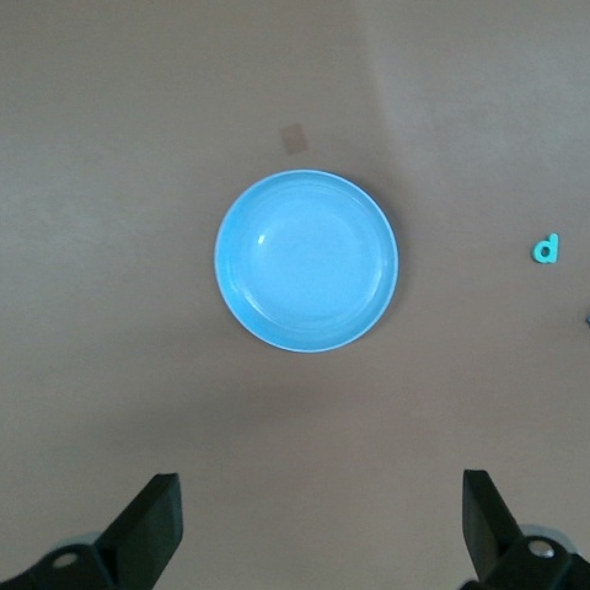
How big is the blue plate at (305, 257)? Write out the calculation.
Actual size: about 19.8 cm
Edge pixels: (306, 170), (306, 352)
Size in the image = 352 - 170 = 182 px
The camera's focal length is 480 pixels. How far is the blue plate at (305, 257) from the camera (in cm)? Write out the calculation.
Distance from the camera = focal length * actual size / size in the image = 480 * 19.8 / 182 = 52.2 cm
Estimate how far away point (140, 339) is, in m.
0.557
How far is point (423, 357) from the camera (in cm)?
55.3
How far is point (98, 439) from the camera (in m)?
0.582
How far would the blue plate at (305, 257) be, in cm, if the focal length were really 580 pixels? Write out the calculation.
Distance from the camera = focal length * actual size / size in the image = 580 * 19.8 / 182 = 63.1 cm
